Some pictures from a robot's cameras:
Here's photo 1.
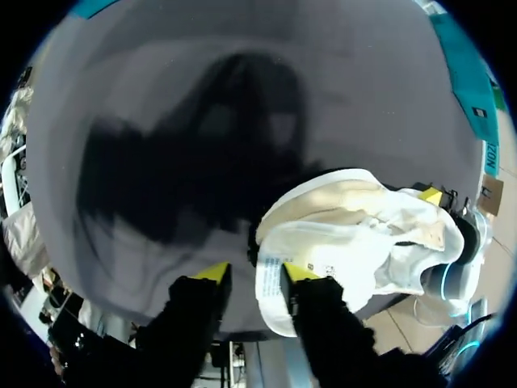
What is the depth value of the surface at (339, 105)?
140 millimetres

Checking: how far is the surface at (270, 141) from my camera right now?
148 millimetres

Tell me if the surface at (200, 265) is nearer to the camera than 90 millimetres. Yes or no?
No

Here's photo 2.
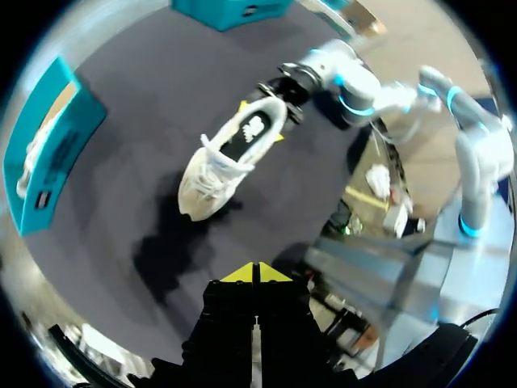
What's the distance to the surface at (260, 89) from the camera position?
325 millimetres

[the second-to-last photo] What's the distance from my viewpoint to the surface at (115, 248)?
172 millimetres

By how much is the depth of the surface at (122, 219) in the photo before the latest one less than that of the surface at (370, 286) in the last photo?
296 millimetres

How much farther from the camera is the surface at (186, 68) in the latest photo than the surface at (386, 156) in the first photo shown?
153 millimetres

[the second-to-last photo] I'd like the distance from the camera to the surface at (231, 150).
148 millimetres

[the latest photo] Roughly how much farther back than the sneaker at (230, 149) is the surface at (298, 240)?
106 millimetres

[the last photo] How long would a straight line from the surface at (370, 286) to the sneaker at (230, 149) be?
638 millimetres

